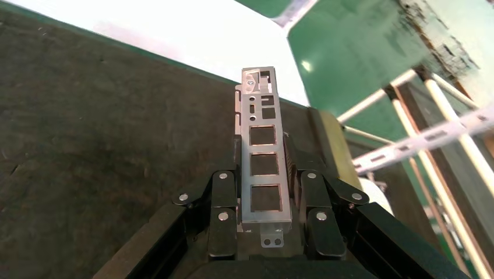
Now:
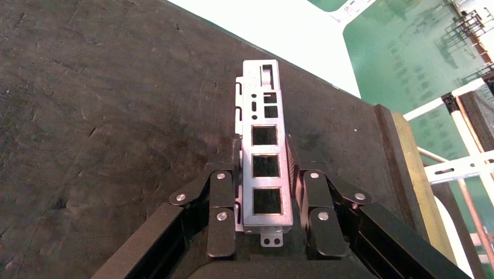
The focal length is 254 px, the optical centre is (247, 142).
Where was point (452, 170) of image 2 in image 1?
[384, 156]
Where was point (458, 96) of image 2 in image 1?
[396, 87]
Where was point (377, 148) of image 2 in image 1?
[307, 148]
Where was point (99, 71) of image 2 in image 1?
[19, 111]
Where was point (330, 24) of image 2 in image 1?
[272, 30]
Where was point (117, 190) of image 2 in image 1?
[44, 219]
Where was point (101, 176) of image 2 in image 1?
[26, 209]
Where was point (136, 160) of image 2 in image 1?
[62, 190]
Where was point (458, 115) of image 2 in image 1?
[397, 103]
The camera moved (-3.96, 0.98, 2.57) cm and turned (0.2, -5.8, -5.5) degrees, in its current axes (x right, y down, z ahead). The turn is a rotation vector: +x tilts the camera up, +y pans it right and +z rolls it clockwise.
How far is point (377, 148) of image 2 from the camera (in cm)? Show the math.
In image 1: (307, 148)
Lens distortion: small
With the camera's turn undone = (307, 148) rotated by (-0.2, 5.8, 5.5) degrees = (334, 156)
Disparity in x = 334 - 377 = -43 px
Pixels from centre = 334 - 247 = 87 px
Depth = (focal length × move right - pixels from centre × move ahead) / disparity = (254 × (-3.96) - 87 × 2.57) / (-43) = (-1005.84 - 223.59) / (-43) = -1229.43 / (-43) = 28.6 cm
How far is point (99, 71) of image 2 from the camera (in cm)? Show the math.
In image 1: (19, 111)
Lens distortion: small
With the camera's turn undone = (19, 111) rotated by (-0.2, 5.8, 5.5) degrees = (65, 95)
Disparity in x = 65 - 99 = -34 px
Pixels from centre = 65 - 247 = -182 px
Depth = (focal length × move right - pixels from centre × move ahead) / disparity = (254 × (-3.96) - (-182) × 2.57) / (-34) = (-1005.84 - (-467.74)) / (-34) = -538.1 / (-34) = 15.8 cm
